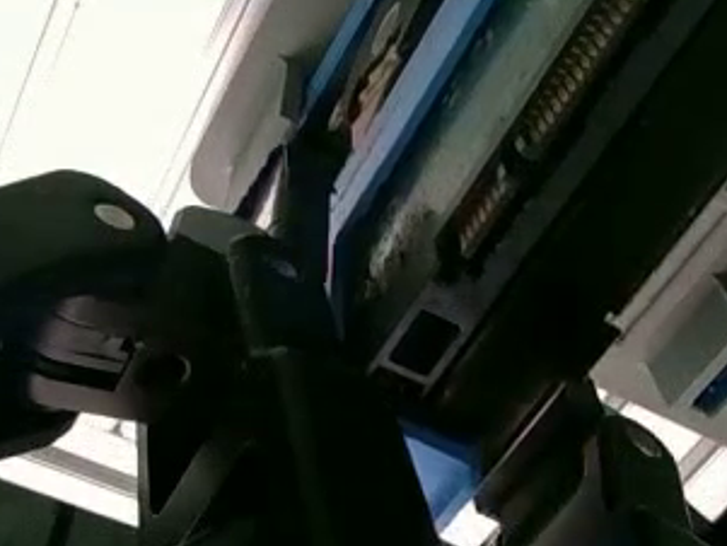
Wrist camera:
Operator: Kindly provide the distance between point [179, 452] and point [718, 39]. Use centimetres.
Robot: 7 cm
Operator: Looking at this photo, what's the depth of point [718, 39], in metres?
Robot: 0.09 m
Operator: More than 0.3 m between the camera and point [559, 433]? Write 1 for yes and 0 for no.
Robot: 0
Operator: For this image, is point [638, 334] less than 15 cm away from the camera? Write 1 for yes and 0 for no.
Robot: 0
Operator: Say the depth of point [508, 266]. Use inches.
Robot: 4 in
